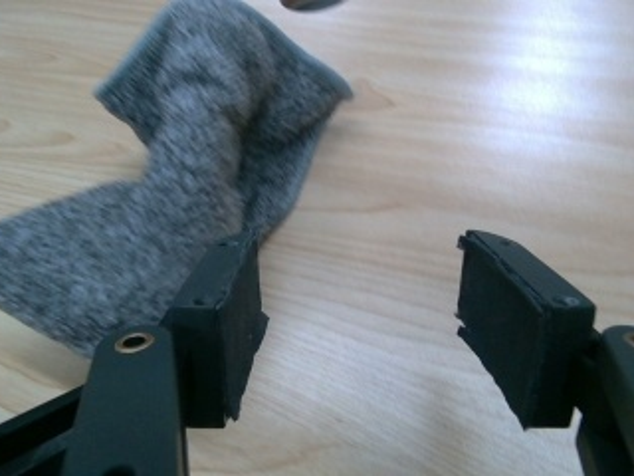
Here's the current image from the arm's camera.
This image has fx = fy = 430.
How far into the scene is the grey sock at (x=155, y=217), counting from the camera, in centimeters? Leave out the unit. 14.6
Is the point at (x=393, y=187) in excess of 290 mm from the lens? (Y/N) N
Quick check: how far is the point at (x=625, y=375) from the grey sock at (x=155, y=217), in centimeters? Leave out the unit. 13.3
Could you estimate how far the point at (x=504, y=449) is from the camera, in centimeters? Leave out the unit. 12.6
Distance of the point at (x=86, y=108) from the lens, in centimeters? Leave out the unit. 25.2
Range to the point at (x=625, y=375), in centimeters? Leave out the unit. 5.9
